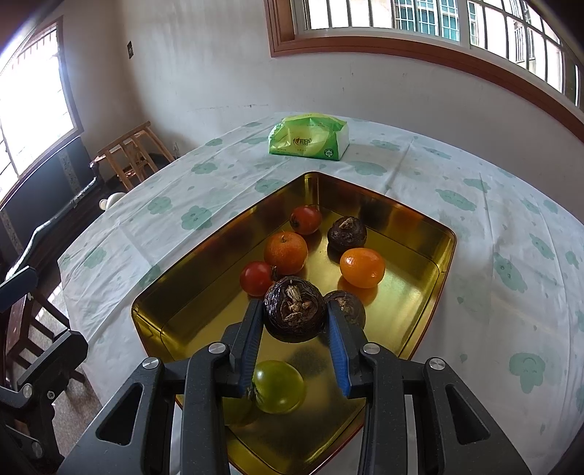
- 5 centimetres: is the dark wrinkled fruit at pixel column 295, row 309 wider than that?
= No.
- nearer the camera? the dark wrinkled fruit at pixel column 295, row 309 or the gold tin tray
= dark wrinkled fruit
- From this vantage point, how far off is the green tomato at pixel column 278, row 384, in cm? Just the number.
= 11.9
